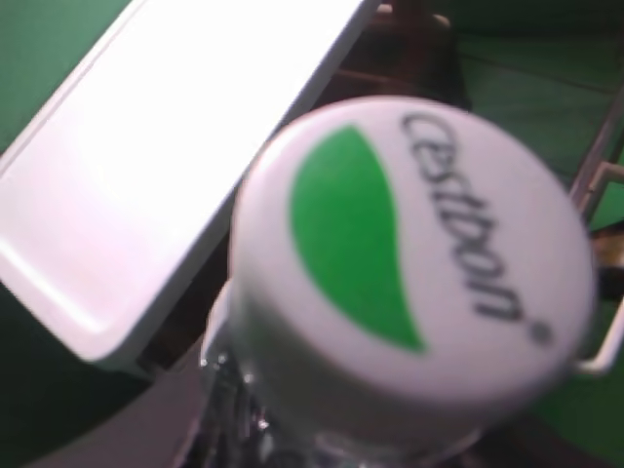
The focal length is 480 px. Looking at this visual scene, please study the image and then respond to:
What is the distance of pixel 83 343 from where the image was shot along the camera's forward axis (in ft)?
0.802

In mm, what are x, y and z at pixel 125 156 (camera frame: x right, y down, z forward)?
(-124, -41, 319)

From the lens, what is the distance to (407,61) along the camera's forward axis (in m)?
0.358

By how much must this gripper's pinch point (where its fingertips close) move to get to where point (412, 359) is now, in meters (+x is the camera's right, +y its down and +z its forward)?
(0.008, -0.018, -0.072)

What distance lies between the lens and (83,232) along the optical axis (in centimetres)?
29.4

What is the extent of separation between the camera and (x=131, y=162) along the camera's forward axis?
313mm

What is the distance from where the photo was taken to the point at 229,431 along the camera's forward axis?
0.248 ft

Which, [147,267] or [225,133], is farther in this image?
[225,133]

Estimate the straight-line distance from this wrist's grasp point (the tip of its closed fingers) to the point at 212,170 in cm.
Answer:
17.6

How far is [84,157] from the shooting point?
34.0cm

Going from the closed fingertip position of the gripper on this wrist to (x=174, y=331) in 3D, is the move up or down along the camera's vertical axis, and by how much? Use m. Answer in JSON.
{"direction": "down", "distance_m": 0.032}

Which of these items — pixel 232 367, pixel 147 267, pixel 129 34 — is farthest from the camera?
pixel 129 34

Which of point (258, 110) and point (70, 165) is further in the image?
point (70, 165)

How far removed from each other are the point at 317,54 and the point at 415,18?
0.107 m

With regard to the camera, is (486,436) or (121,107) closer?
(486,436)

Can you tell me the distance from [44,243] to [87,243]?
1.56 inches

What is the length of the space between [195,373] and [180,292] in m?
0.174

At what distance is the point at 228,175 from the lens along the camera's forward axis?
26.8 centimetres

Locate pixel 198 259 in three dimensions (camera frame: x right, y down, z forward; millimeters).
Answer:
(-61, 22, 256)

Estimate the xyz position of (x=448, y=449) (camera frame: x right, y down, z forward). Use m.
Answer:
(0.017, 0.030, 0.062)

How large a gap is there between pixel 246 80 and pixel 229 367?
251 millimetres

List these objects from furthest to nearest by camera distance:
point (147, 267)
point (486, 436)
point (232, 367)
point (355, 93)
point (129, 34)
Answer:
point (129, 34) > point (355, 93) > point (147, 267) > point (232, 367) > point (486, 436)

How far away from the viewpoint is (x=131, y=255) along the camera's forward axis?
265 millimetres

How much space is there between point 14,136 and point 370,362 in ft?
1.452

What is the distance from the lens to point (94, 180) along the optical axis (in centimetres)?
31.9

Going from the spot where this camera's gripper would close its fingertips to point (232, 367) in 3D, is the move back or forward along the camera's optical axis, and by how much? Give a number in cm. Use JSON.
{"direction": "back", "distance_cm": 3.3}
